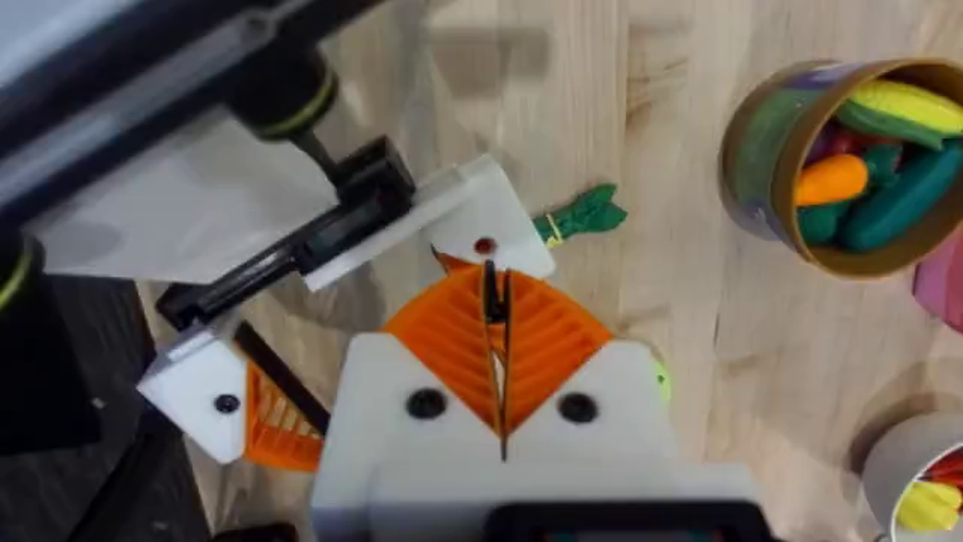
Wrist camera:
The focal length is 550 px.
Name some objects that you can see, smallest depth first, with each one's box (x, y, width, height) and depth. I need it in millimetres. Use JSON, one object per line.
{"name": "yellow toy corn", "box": [850, 80, 113, 54], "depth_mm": 337}
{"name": "orange toy carrot", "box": [794, 154, 76, 52], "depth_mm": 345}
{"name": "bright green object", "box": [835, 99, 116, 52], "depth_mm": 347}
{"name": "bright green object", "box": [861, 143, 40, 47], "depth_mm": 352}
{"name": "cardboard cylindrical container", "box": [722, 59, 241, 220], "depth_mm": 360}
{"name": "teal toy vegetable", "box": [838, 142, 125, 109], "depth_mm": 370}
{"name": "teal toy vegetable", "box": [797, 200, 56, 47], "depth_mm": 373}
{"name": "bright green object", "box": [533, 184, 94, 64], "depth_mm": 402}
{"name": "white round container", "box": [862, 413, 101, 129], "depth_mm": 503}
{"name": "yellow toy", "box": [897, 480, 66, 51], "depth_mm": 521}

